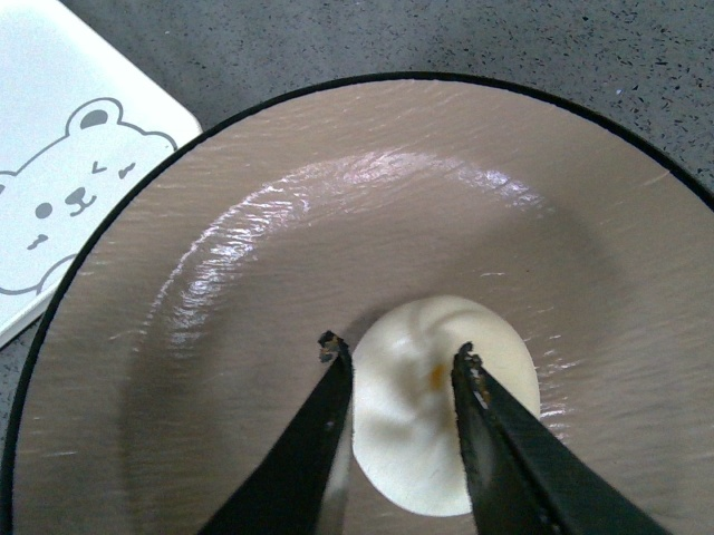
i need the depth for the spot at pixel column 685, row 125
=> 20.0 cm
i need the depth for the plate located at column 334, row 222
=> 17.4 cm
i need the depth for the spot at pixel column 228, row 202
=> 17.0 cm
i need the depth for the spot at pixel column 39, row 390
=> 13.7 cm
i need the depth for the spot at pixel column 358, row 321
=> 16.0 cm
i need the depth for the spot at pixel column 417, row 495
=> 10.1 cm
